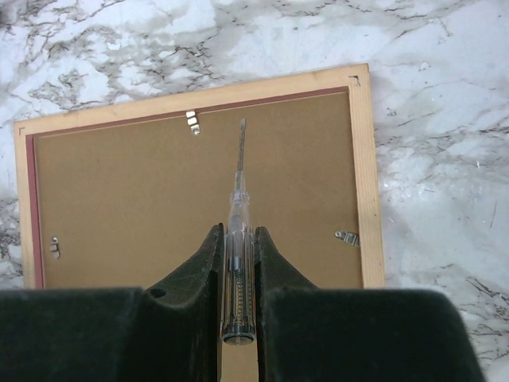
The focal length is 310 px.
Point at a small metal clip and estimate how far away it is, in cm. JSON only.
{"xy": [351, 238], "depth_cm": 23.9}
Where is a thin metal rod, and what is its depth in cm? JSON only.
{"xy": [242, 122], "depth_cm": 25.9}
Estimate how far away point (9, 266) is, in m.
0.337
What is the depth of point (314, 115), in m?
0.245
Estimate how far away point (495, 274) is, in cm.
22.3
